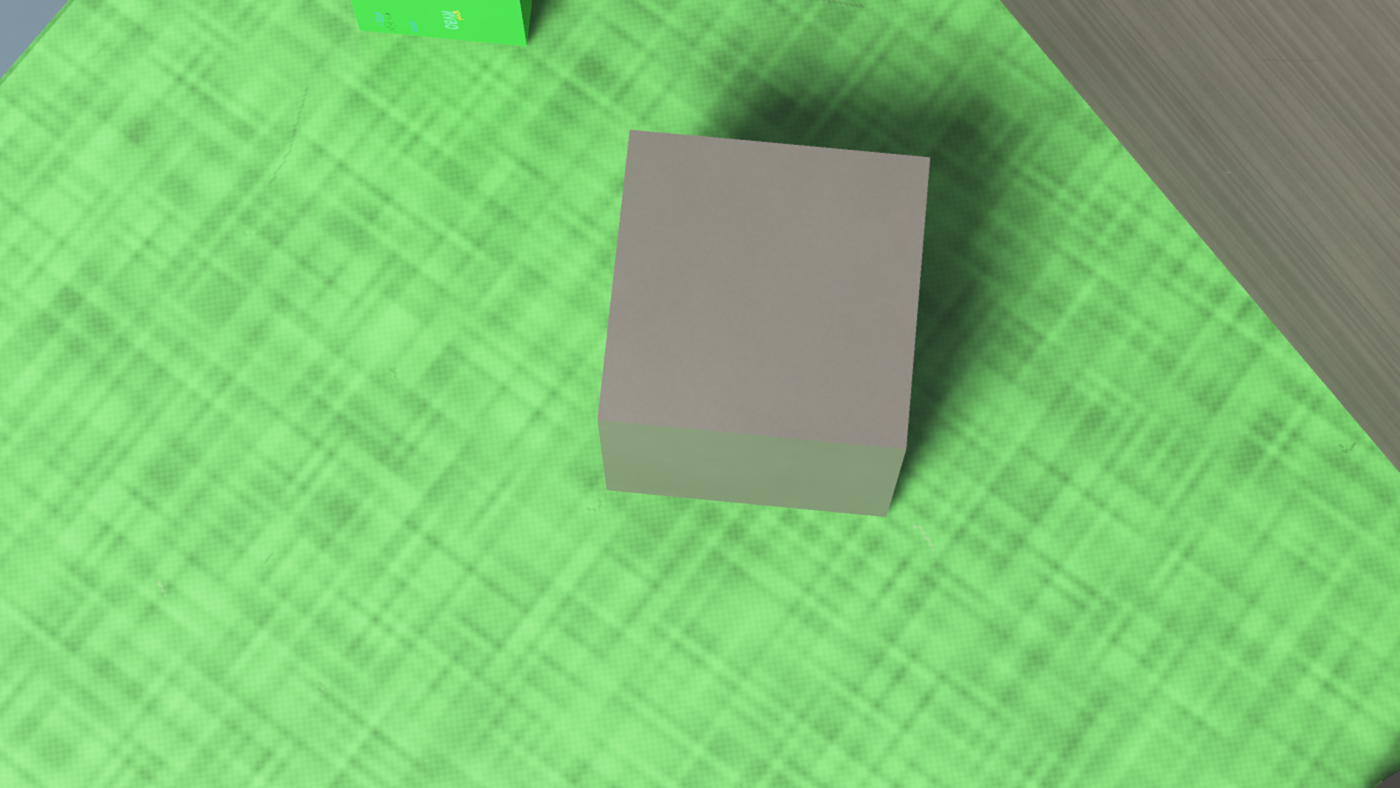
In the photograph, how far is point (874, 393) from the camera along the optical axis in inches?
21.56

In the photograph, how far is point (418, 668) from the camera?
593 millimetres

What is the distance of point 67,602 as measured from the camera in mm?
597

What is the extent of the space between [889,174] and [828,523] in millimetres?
82

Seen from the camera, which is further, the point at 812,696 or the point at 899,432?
the point at 812,696

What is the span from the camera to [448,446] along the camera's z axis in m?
0.606

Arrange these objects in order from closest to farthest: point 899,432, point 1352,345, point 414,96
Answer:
point 899,432
point 1352,345
point 414,96

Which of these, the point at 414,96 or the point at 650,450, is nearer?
the point at 650,450

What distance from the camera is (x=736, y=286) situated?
0.553 meters

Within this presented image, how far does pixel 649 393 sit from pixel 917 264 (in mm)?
58

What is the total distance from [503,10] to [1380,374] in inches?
7.76

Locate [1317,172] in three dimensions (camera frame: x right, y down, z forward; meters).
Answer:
(0.116, -0.042, 0.543)

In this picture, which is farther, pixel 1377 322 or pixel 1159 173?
pixel 1159 173

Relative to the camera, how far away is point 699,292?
55.3 centimetres

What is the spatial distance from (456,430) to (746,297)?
0.085m

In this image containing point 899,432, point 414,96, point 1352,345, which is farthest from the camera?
point 414,96

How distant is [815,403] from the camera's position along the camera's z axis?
0.547 m

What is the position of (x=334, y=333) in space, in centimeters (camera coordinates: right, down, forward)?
(-7.8, -1.3, 61.2)

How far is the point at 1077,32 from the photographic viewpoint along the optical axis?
1.981ft

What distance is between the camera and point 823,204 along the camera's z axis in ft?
1.829

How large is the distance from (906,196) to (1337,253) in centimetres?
8.5

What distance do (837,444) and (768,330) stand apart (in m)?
0.026

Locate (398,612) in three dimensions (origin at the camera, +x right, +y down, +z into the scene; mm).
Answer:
(-63, 45, 596)
